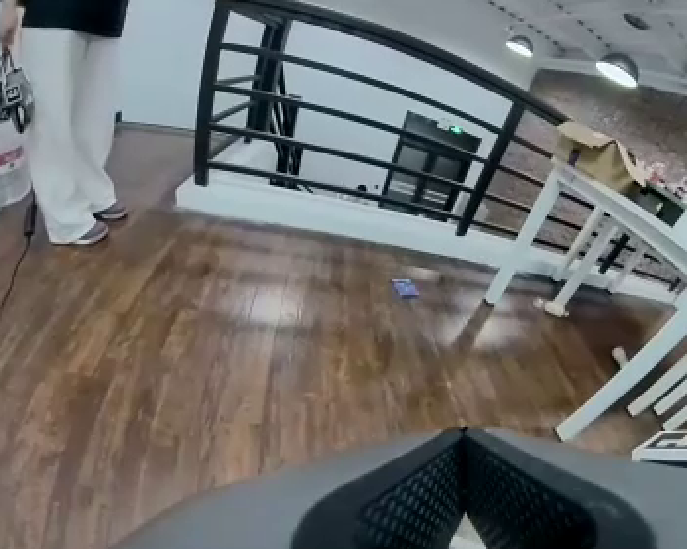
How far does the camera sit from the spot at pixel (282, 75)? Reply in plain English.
The camera is 252 centimeters from the spot at pixel (282, 75).

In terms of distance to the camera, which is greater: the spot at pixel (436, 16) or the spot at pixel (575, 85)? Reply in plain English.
The spot at pixel (436, 16) is deeper.

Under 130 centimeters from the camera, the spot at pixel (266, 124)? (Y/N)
N

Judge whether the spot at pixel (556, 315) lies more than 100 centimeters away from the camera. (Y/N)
Y

